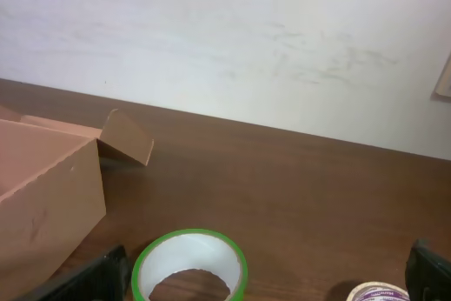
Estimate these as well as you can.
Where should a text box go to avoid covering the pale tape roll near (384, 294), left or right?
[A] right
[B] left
[B]

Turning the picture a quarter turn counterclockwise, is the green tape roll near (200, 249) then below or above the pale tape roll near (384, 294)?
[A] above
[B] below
[B]

